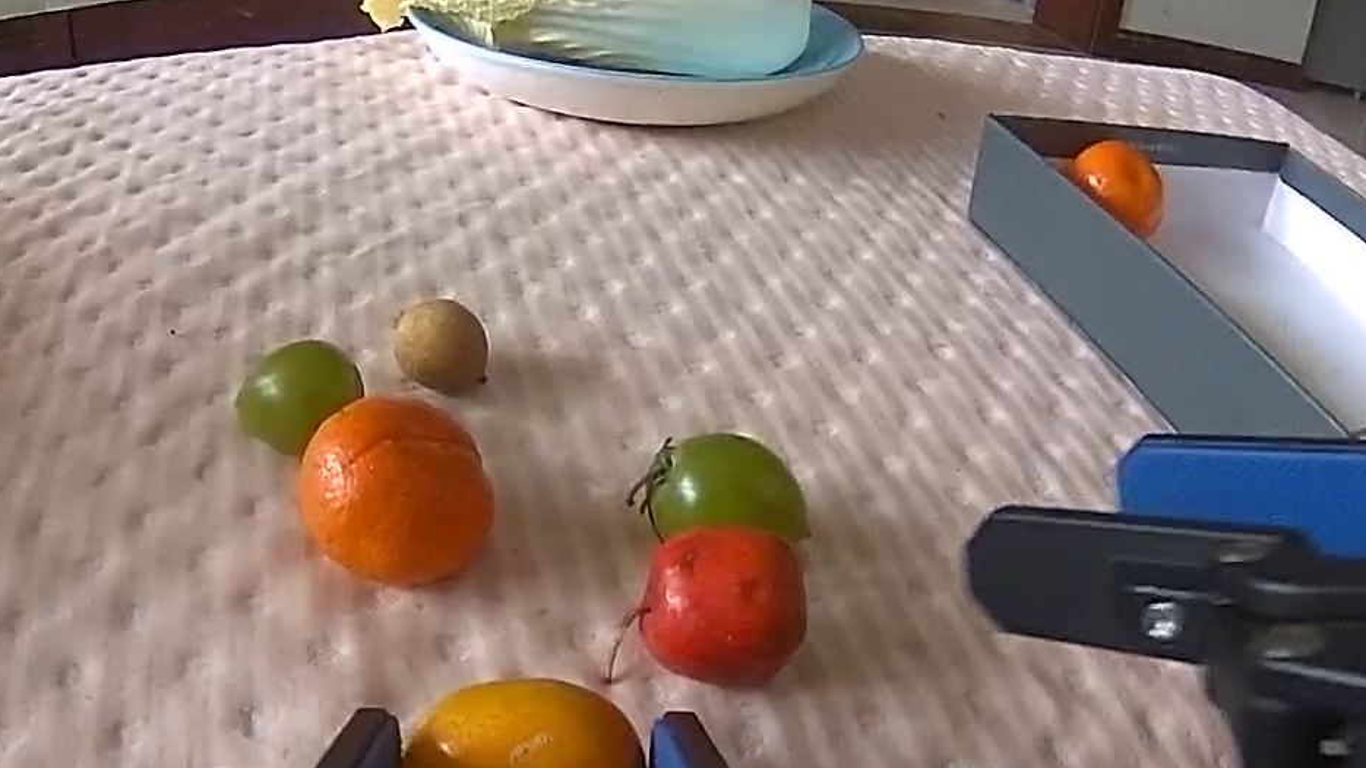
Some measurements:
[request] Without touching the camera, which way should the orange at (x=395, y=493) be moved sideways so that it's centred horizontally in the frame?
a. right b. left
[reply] a. right
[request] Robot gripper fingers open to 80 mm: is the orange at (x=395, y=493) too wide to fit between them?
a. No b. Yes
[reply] a. No
